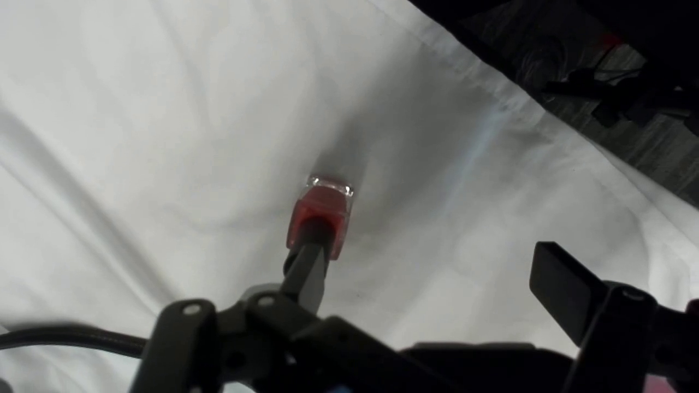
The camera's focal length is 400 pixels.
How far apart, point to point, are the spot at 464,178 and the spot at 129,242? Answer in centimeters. 19.7
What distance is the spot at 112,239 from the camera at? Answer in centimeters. 22.9
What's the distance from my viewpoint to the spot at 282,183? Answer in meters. 0.225
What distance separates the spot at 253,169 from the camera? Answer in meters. 0.222
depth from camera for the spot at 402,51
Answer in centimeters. 20.4
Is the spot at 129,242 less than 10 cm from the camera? Nope
